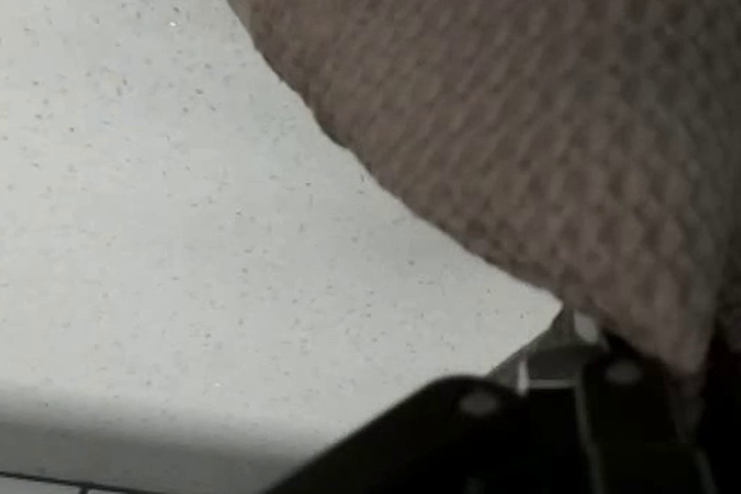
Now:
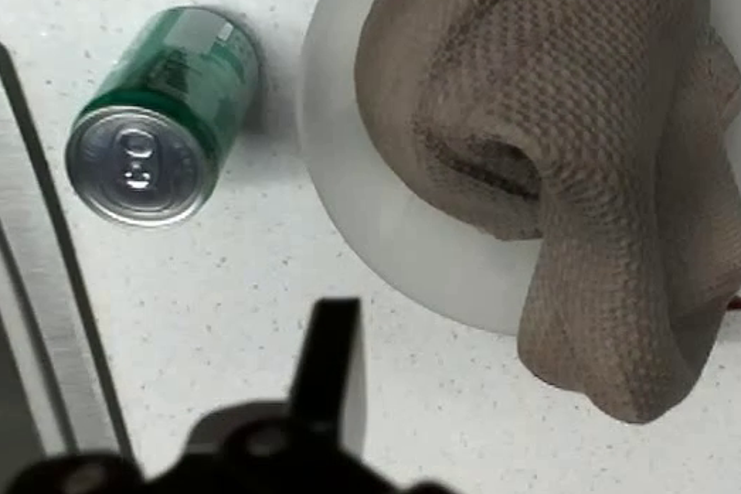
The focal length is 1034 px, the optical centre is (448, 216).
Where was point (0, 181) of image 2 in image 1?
out of view
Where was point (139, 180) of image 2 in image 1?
out of view
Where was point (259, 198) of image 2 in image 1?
out of view
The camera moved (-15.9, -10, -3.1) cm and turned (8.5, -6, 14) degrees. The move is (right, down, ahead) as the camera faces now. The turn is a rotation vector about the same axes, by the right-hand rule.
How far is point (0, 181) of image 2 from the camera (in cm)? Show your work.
In image 1: out of view, so can't triangulate
Estimated depth: about 50.2 cm
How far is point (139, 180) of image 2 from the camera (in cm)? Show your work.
In image 1: out of view, so can't triangulate
Estimated depth: about 39.0 cm
